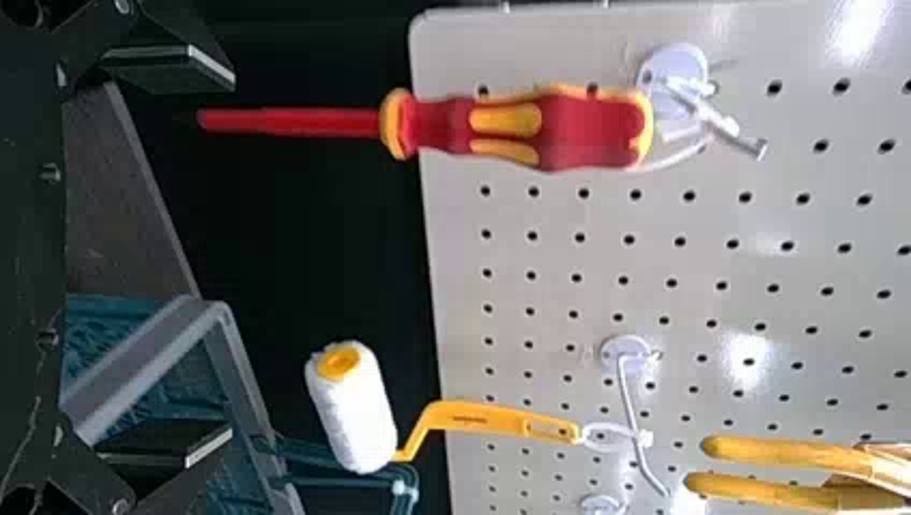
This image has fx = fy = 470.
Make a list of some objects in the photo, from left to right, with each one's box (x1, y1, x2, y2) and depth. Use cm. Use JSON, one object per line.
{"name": "teal plastic crate", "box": [62, 294, 271, 515], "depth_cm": 28.3}
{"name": "red yellow screwdriver", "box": [196, 84, 653, 172], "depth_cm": 16.3}
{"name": "white paint roller", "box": [305, 341, 397, 474], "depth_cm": 26.9}
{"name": "white pegboard", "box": [410, 0, 911, 515], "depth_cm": 28.0}
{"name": "white wall hook", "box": [602, 335, 670, 498], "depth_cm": 31.8}
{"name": "white wall hook", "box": [636, 43, 767, 161], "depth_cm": 23.0}
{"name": "yellow handled pliers", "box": [685, 436, 911, 513], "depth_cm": 21.6}

